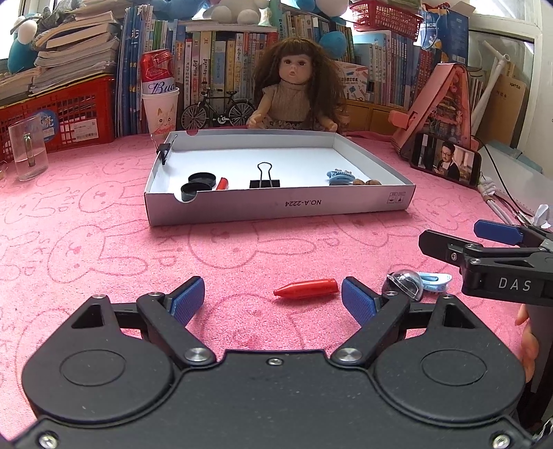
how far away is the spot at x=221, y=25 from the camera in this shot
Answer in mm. 444 mm
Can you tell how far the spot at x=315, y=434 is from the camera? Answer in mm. 35 mm
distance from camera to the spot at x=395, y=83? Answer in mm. 625 mm
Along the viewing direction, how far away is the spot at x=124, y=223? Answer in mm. 224 mm
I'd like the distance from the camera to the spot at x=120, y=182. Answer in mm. 294 mm
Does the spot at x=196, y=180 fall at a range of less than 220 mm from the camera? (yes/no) no
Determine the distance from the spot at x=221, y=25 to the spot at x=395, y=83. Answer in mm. 509 mm
